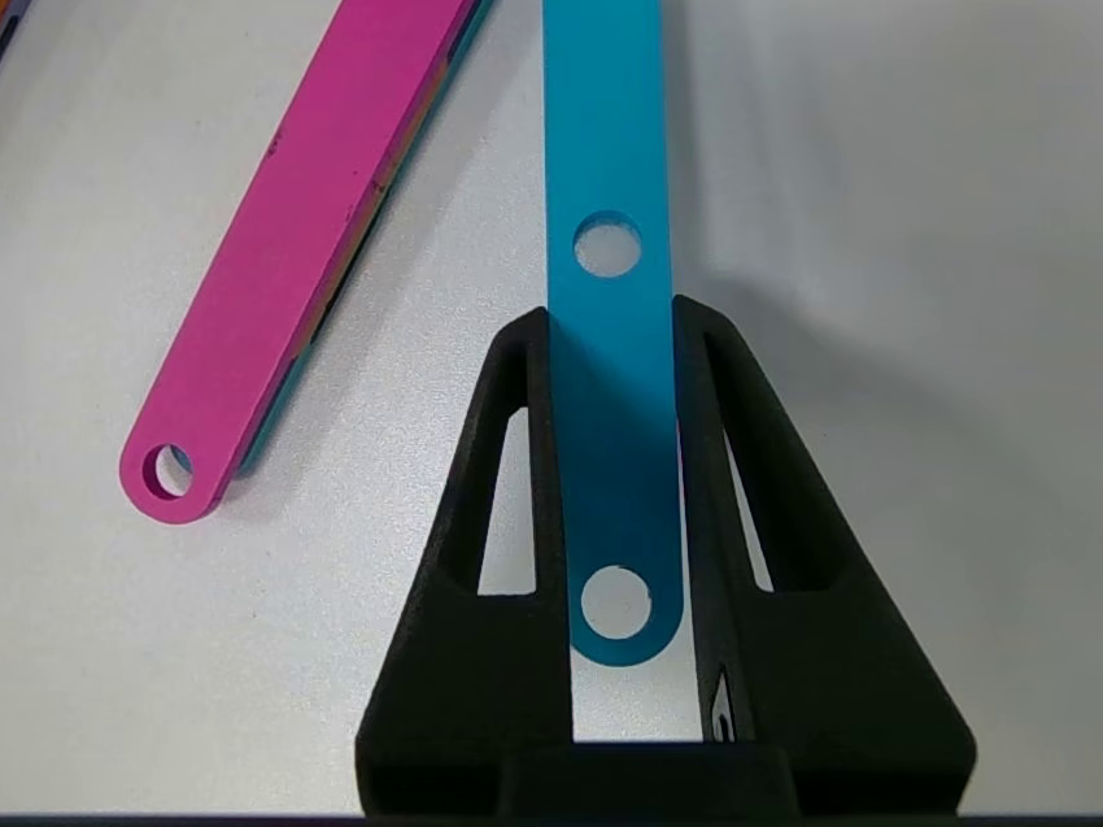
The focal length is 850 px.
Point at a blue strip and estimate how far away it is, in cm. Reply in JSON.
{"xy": [605, 65], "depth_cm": 12.6}
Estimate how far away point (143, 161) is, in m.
0.159
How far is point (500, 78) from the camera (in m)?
0.149
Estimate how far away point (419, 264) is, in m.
0.151
